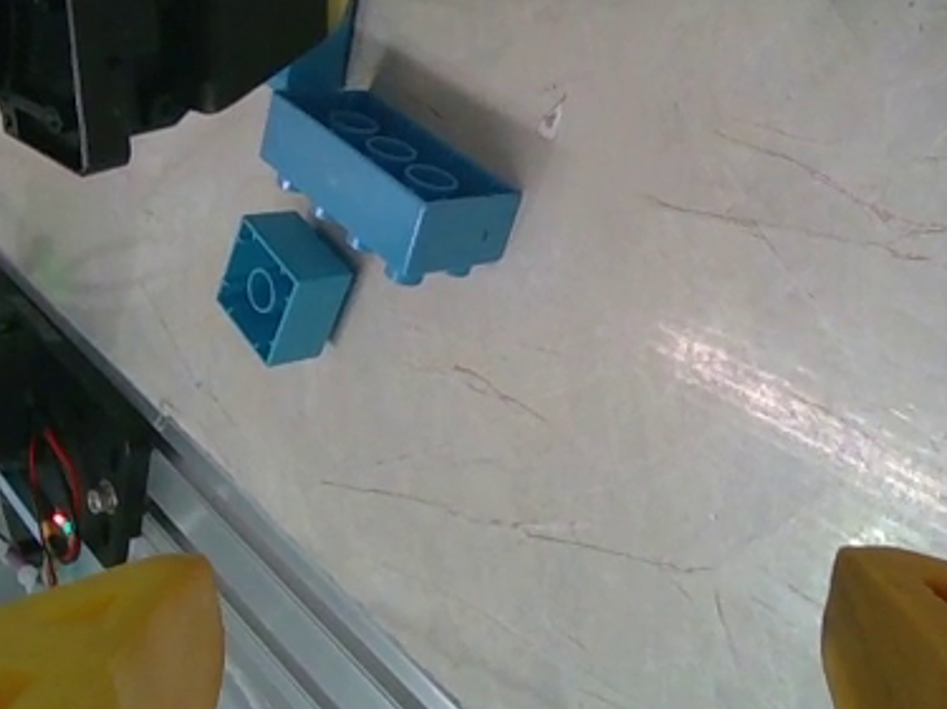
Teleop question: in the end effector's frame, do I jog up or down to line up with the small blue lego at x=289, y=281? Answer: Down.
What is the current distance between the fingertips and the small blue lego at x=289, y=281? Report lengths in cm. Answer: 19.9 cm.
